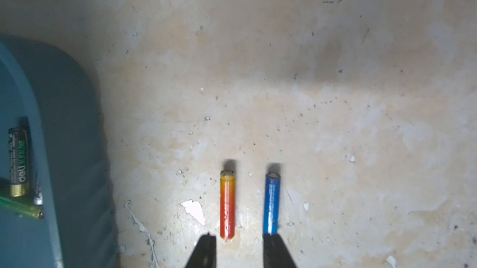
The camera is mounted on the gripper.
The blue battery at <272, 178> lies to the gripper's right.
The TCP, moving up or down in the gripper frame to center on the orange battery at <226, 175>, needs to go 0.028 m down.
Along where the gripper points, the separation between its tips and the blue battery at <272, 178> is 0.068 m.
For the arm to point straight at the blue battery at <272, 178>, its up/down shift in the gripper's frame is 0.028 m down.
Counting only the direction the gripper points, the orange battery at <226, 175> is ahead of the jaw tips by 0.070 m.
